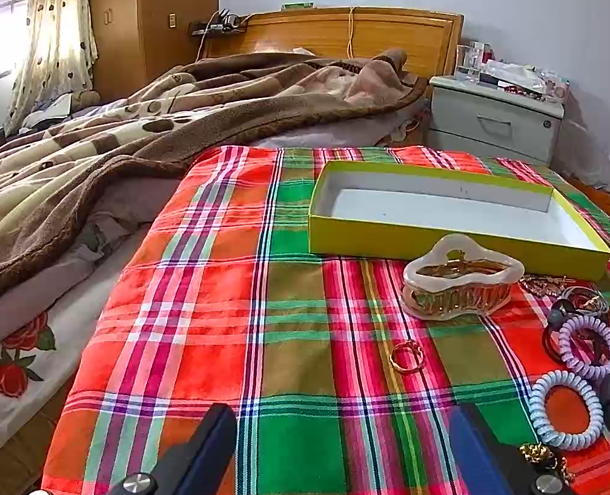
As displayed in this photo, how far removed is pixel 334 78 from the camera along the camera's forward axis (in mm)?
1193

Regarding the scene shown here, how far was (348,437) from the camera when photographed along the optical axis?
0.167 m

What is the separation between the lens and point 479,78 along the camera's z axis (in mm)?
970

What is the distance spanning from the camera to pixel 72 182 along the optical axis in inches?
23.47

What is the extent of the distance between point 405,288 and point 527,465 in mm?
182

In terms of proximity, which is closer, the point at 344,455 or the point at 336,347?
the point at 344,455

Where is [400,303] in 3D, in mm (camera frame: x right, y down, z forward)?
(67, 39, 255)

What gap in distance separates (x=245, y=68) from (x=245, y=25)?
578 mm

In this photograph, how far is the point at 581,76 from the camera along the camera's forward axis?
102.9 cm

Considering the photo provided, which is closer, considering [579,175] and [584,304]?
[584,304]

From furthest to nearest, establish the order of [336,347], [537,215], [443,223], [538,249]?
[537,215] > [443,223] > [538,249] > [336,347]

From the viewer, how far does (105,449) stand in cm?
15.6

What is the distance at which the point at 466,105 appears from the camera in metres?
0.967

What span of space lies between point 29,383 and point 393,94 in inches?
41.08

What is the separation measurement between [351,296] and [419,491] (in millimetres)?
146

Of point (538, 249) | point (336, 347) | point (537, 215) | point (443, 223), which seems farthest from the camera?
point (537, 215)

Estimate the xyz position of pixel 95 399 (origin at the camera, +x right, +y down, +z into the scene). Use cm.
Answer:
(-12.7, 8.3, 18.2)

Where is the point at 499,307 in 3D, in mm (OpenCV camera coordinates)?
(142, 40, 244)

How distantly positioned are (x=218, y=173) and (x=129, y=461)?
387 mm

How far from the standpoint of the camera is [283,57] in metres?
1.443

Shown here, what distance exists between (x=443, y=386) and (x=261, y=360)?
0.108 meters

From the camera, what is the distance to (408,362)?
21.0 cm

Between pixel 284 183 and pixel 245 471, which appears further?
pixel 284 183
